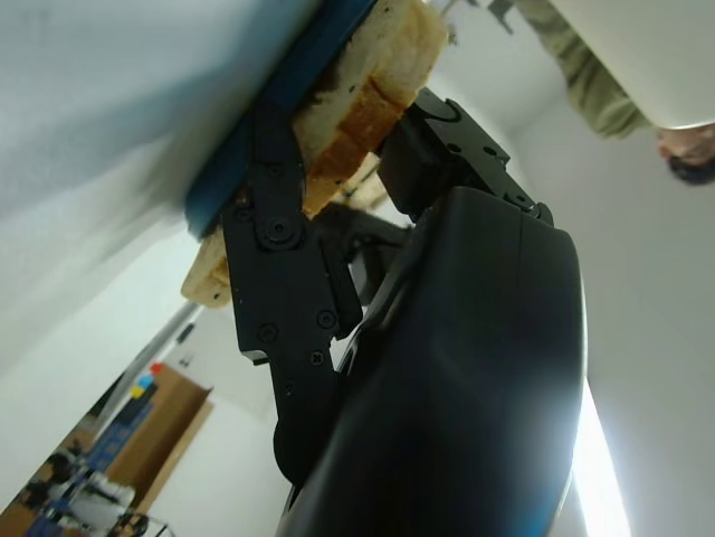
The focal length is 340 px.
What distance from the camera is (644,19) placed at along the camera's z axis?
14.4 cm

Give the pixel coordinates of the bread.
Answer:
(374, 79)

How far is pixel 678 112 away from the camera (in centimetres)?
16.7

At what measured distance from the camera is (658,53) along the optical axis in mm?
151

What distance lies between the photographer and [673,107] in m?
0.167

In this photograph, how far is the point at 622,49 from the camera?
16.1 cm

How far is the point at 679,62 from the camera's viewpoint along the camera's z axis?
14.8 cm
